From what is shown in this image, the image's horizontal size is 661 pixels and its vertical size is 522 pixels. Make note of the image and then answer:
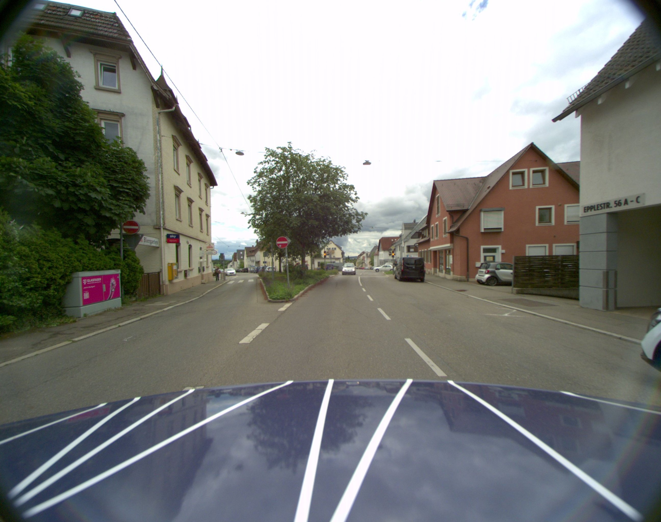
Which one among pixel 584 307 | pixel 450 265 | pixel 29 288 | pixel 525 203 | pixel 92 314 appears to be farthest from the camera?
pixel 450 265

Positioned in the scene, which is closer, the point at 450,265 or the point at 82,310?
the point at 82,310

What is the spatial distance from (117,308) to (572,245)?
26.4m

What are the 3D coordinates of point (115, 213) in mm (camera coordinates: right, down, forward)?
(-8186, -1881, 8798)

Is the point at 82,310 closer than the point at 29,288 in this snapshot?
No

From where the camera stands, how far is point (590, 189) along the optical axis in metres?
7.12

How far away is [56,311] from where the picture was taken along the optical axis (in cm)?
726

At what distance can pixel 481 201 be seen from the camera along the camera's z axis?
684 inches

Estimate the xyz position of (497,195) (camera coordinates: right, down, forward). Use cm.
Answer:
(1213, -497, 1698)

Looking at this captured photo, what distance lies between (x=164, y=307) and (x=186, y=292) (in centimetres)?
627

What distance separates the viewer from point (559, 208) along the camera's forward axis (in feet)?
53.4

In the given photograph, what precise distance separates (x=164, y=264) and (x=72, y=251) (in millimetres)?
5815

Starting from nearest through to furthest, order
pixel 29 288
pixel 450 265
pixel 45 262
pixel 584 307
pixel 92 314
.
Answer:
pixel 29 288 < pixel 45 262 < pixel 584 307 < pixel 92 314 < pixel 450 265

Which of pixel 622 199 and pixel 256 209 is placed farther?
pixel 256 209

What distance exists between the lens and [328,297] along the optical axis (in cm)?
1109

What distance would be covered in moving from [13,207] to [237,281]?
19320 mm

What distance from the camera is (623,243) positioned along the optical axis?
703 cm

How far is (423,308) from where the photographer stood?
797 cm

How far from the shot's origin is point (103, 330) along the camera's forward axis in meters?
6.80

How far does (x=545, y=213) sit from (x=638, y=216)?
12.2 metres

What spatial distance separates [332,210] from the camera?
15.8 metres

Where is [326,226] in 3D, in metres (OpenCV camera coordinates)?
(-0.43, -2.85, 17.83)

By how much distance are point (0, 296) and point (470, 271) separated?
72.0ft
